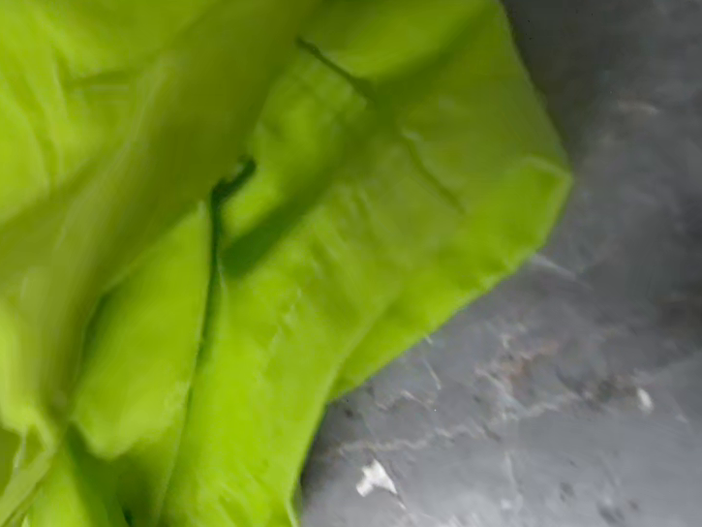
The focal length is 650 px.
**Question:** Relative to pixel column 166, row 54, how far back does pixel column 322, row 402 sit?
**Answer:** Roughly 4.1 centimetres.

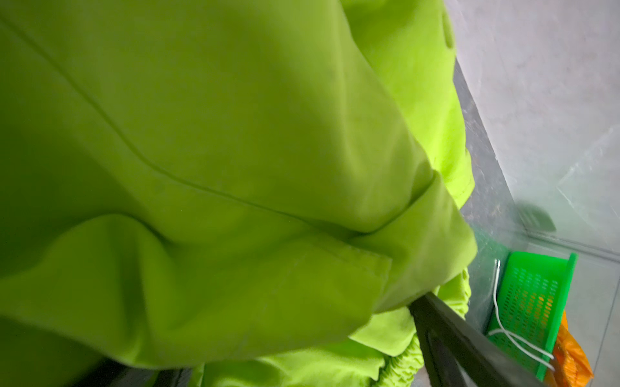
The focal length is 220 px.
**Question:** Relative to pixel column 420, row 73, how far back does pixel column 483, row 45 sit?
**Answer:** Roughly 10.7 centimetres.

